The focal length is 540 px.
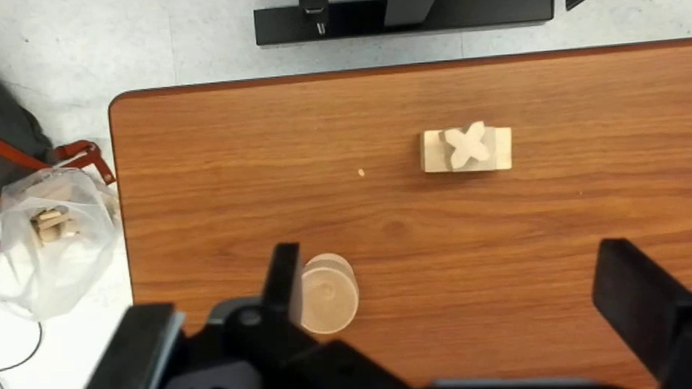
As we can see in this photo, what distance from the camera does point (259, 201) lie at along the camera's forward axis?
42.7 centimetres

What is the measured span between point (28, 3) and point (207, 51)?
0.393 metres

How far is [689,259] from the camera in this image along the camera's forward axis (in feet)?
1.355

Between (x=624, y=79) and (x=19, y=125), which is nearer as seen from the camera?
(x=624, y=79)

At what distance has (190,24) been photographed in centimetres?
115.6

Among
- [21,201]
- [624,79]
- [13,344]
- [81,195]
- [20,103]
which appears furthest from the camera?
[13,344]

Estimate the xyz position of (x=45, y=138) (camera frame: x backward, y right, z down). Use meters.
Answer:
(-1.182, -0.641, -0.119)

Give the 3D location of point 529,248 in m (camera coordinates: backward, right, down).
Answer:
(-0.419, 0.143, 0.042)

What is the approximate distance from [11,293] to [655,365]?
1250mm

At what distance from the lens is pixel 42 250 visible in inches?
43.40

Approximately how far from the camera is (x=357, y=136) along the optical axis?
16.45 inches

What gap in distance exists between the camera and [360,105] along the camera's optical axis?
416 mm

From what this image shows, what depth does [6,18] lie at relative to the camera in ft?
3.870

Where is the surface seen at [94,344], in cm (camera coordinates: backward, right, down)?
(-126.8, -58.0, 34.8)

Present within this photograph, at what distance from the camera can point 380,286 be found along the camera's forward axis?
428mm

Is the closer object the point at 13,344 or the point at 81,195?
the point at 81,195

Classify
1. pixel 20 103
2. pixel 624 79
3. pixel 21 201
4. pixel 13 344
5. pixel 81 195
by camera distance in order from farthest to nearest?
pixel 13 344 > pixel 20 103 > pixel 81 195 > pixel 21 201 > pixel 624 79

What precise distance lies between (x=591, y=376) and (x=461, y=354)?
10.4 centimetres

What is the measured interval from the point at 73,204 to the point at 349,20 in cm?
66.2

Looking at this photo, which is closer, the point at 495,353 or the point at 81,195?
the point at 495,353

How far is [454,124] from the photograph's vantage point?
0.414 metres

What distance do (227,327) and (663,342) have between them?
10.0cm

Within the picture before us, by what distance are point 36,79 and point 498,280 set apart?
113.8 centimetres
